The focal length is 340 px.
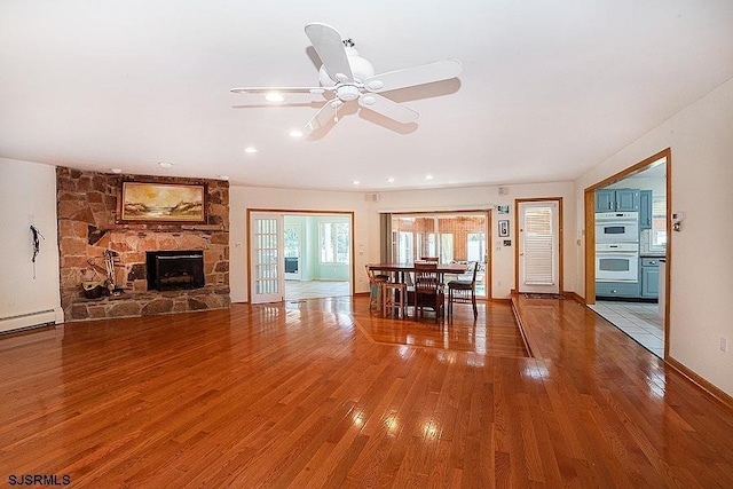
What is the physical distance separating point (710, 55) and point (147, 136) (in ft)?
16.2

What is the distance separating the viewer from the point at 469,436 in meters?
2.26

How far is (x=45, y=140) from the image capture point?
13.0ft

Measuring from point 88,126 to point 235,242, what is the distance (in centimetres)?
402

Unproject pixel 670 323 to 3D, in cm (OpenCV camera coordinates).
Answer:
(301, 78, 338)

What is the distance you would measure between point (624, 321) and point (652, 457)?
3680 millimetres

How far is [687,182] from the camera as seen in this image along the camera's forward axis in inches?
121

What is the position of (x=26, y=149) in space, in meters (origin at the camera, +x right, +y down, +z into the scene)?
(-4.36, -1.22, 4.39)

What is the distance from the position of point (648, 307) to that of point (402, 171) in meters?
4.89

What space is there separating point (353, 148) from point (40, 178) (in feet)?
16.3

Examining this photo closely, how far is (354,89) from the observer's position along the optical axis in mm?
1975

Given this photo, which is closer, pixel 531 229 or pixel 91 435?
pixel 91 435

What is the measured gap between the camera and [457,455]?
2.08m

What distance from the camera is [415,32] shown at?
1892 mm

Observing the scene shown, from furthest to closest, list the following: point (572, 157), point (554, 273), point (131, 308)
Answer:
point (554, 273) > point (131, 308) > point (572, 157)

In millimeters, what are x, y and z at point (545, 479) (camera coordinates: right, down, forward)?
(976, 1278, 1862)

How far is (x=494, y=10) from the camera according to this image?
1711 millimetres

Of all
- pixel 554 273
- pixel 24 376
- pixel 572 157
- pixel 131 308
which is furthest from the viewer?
pixel 554 273

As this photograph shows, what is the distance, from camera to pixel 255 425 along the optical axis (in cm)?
245

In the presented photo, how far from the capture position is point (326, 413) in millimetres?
2596

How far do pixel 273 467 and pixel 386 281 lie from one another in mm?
4582

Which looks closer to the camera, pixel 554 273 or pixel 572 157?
pixel 572 157

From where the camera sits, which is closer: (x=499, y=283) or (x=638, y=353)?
(x=638, y=353)
